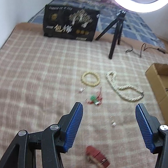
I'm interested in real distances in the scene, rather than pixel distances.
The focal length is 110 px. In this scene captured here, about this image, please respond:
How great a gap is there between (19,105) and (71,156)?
0.596 ft

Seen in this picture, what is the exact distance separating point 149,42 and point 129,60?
359 millimetres

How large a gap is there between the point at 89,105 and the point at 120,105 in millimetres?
95

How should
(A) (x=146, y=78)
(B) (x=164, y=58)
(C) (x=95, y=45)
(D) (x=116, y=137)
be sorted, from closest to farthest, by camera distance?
1. (D) (x=116, y=137)
2. (A) (x=146, y=78)
3. (C) (x=95, y=45)
4. (B) (x=164, y=58)

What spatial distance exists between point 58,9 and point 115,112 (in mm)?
430

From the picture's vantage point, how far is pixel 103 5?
3.037ft

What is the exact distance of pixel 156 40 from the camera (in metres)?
0.733

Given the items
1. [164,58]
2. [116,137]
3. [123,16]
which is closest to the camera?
[116,137]

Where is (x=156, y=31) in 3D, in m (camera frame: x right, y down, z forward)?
(1.197, -0.896, 1.512)

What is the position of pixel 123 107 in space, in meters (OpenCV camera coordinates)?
(0.115, 0.071, 0.324)

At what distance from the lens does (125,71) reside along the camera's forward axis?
41.6cm

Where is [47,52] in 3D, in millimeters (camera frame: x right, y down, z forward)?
(-141, -111, 404)

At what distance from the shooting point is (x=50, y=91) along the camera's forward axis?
316mm

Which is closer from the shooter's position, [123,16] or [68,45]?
[123,16]

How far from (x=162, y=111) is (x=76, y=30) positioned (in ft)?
1.508

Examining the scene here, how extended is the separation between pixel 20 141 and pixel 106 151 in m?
0.239

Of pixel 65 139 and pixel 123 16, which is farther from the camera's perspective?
pixel 123 16

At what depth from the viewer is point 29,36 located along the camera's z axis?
442 mm

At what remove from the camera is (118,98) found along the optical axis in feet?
1.117

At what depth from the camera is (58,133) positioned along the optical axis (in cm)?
7.8

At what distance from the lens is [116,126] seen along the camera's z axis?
285 mm

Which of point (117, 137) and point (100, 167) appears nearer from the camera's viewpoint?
point (100, 167)

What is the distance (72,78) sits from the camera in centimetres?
35.8
